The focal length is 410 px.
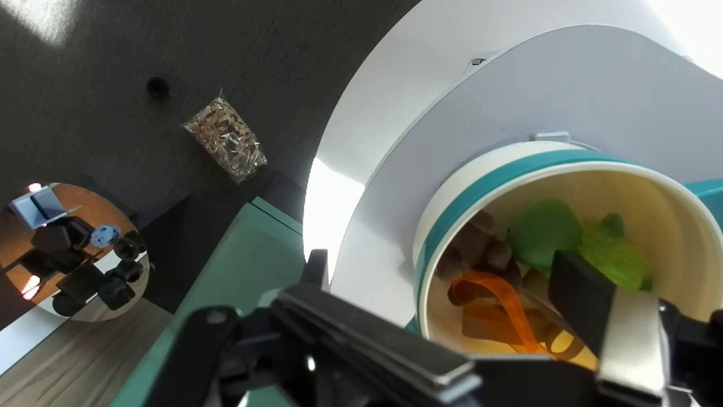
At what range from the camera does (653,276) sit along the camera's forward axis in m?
0.187

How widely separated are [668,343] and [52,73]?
1.802m

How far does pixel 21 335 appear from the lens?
127.9cm

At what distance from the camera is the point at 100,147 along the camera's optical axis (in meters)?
1.490

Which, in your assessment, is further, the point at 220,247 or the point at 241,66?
the point at 241,66

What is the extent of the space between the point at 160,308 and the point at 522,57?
1806 mm

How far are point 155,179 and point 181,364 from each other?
160.3 centimetres

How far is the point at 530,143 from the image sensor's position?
0.207 metres

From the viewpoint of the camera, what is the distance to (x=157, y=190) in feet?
5.031

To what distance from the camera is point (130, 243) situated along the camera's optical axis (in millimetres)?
1213

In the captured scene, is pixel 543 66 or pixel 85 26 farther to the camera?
pixel 85 26

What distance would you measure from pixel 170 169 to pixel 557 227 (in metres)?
1.538

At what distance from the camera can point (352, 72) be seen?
1.363 m

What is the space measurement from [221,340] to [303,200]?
1.428 m

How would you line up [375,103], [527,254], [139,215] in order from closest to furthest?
[527,254], [375,103], [139,215]

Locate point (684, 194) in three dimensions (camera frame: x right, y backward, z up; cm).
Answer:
(11.7, -15.1, 0.4)

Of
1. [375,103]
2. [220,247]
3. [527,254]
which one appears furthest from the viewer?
[220,247]

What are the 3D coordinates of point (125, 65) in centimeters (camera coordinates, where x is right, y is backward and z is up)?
(-79.7, -139.0, 47.0)

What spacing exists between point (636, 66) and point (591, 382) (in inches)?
7.82

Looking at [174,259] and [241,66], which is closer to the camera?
[241,66]

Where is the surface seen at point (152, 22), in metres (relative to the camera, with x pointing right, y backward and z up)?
(-0.681, -1.341, 0.594)

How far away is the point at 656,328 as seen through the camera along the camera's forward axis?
3.87 inches

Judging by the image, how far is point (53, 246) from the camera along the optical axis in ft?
3.851
